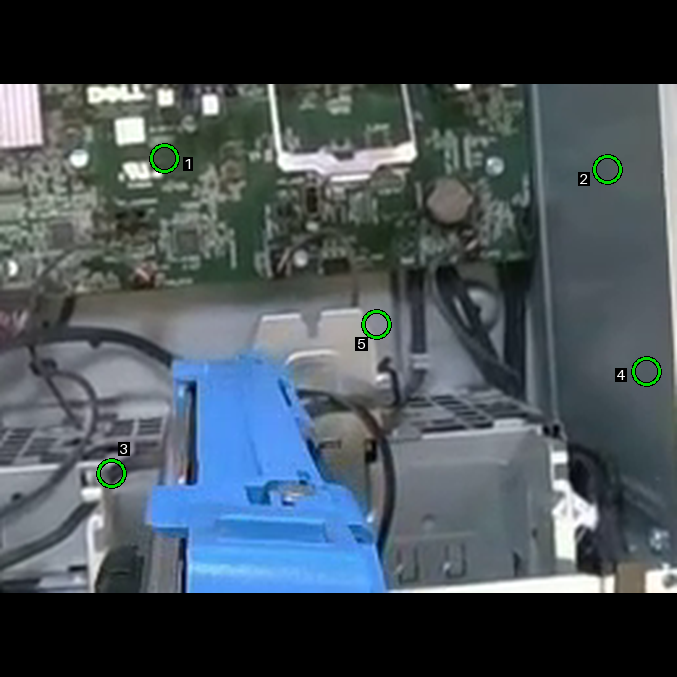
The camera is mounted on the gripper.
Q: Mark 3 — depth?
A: 377 millimetres
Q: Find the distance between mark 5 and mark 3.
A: 186 millimetres
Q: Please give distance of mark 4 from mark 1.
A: 227 millimetres
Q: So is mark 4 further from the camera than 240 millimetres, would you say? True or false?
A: True
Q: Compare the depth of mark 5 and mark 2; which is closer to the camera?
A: Mark 2
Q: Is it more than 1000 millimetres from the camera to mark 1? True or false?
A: False
